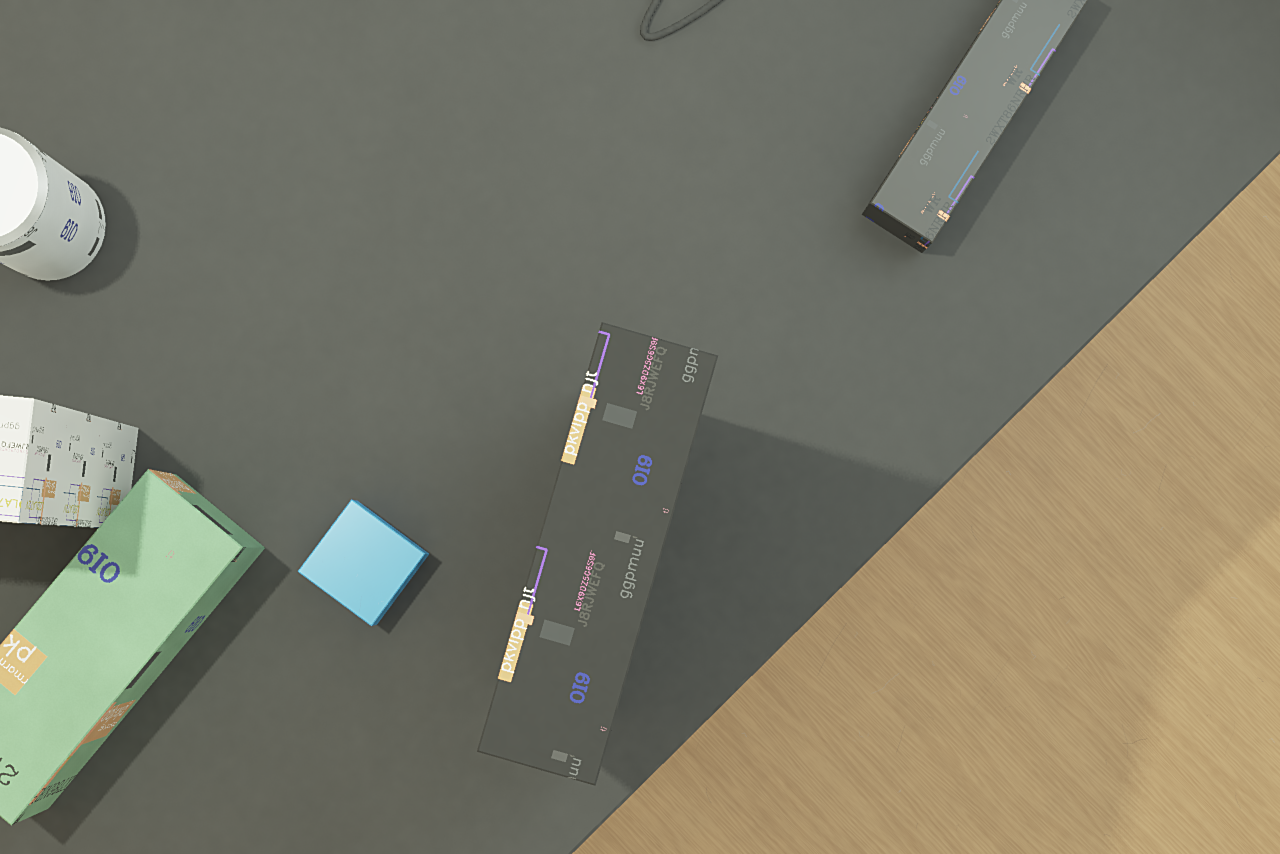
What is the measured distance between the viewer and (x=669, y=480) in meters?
0.795

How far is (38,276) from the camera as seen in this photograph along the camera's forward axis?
3.518ft

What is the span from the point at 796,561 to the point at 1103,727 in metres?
0.759

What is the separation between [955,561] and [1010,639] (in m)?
0.090

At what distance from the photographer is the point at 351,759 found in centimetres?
107.5

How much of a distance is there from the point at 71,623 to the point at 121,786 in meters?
0.120

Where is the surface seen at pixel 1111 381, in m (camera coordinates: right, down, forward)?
(0.453, -0.044, 1.756)

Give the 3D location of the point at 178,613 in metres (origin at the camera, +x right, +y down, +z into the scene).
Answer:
(-0.255, 0.103, 1.011)

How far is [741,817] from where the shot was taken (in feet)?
5.642

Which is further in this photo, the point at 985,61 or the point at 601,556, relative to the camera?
the point at 985,61

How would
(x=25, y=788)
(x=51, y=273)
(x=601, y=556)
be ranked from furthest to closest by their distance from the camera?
(x=51, y=273), (x=25, y=788), (x=601, y=556)

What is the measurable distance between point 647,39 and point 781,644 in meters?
0.373

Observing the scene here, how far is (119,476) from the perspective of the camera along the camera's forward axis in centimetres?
105.5

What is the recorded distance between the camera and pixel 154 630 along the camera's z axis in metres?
1.010

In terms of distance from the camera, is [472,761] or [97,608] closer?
[97,608]

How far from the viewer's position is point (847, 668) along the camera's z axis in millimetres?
1732

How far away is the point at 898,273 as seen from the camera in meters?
1.103

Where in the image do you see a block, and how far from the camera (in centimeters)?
(363, 562), 105.7 centimeters
